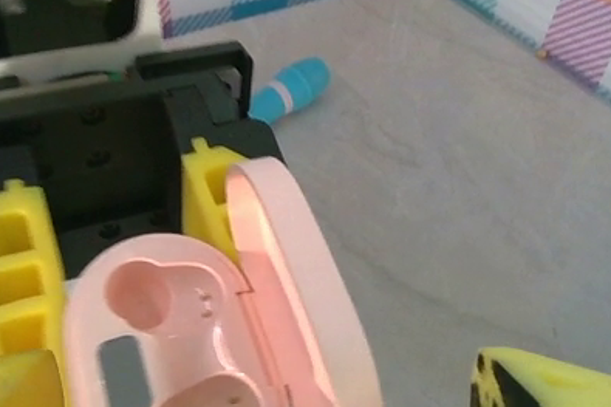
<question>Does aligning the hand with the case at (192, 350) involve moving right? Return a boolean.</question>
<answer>False</answer>
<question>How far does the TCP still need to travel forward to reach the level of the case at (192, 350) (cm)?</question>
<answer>2.5 cm.</answer>
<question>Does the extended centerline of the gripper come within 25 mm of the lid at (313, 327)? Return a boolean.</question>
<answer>True</answer>
